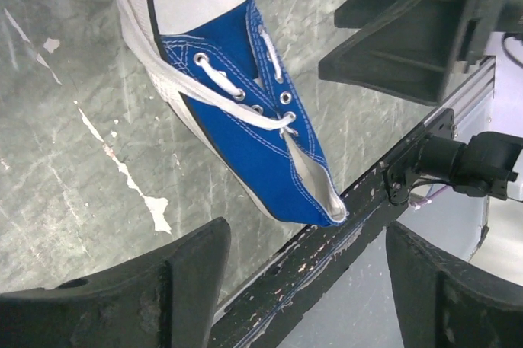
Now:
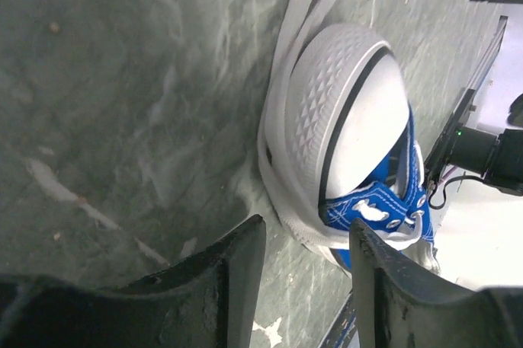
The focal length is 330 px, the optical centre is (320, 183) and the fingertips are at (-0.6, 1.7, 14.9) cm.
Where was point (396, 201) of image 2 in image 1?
[250, 81]
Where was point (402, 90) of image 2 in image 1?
out of view
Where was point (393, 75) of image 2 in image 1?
out of view
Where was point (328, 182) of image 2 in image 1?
[156, 15]
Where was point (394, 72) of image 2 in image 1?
out of view
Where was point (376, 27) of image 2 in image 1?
out of view
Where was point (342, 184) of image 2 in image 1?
[169, 22]
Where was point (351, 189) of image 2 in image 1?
[181, 32]
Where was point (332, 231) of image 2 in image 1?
[172, 70]
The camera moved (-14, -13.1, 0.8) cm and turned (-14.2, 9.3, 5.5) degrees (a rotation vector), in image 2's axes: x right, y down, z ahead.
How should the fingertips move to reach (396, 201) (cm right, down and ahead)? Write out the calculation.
Same point in image 1: (250, 81)
Lens distortion: small
With the camera's turn undone = (250, 81) rotated by (14.2, -9.3, -5.5) degrees = (163, -16)
Shift in x = 163 − 396 = -233 px
Pixels from centre = 163 − 320 = -157 px
Depth = (focal length × move right − pixels from centre × move ahead) / shift = (330 × (-14) − (-157) × 0.8) / (-233) = (-4620 − (-125.6)) / (-233) = -4494.4 / (-233) = 19.3 cm
Right of the camera = (x − centre x) × depth / focal length = (396 − 320) × 19.3 / 330 = 4.4 cm
Down from the camera = (y − centre y) × depth / focal length = (201 − 183) × 19.3 / 330 = 1.1 cm
Offset = (right, down, depth) − fingertips = (4.4, 1.1, 19.3) − (-0.6, 1.7, 14.9) = (5.0, -0.6, 4.4) cm
Would the fingertips close on that exact spot? no
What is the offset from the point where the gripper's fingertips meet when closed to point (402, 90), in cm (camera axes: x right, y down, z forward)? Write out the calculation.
Same point in image 1: out of view, so can't triangulate
Depth ≈ 15.0 cm
Right of the camera = (x − centre x) × depth / focal length = (402 − 320) × 15.0 / 330 = 3.7 cm
Down from the camera = (y − centre y) × depth / focal length = (90 − 183) × 15.0 / 330 = -4.2 cm
Offset = (right, down, depth) − fingertips = (3.7, -4.2, 15.0) − (-0.6, 1.7, 14.9) = (4.3, -5.9, 0.1) cm
Would the fingertips close on that exact spot? no
